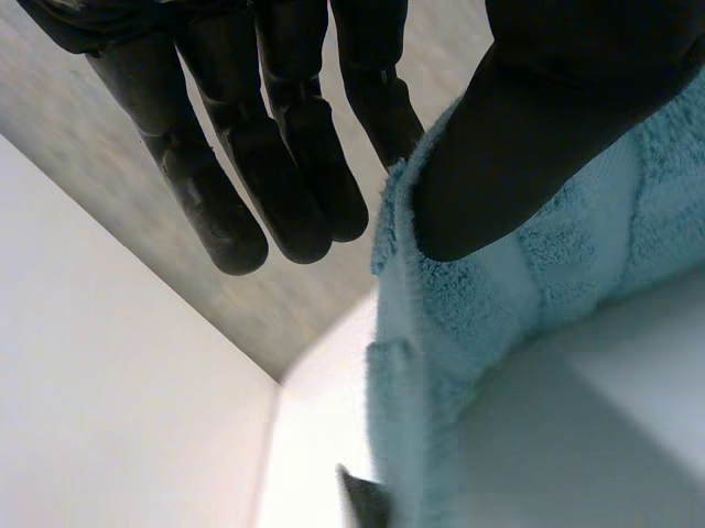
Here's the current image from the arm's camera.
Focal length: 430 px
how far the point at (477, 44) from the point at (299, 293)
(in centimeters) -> 40.9 cm
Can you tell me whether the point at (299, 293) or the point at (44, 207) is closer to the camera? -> the point at (44, 207)
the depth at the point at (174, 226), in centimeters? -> 58.6 cm
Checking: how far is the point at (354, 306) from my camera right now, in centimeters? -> 62.8 cm
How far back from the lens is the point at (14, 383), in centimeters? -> 31.5 cm
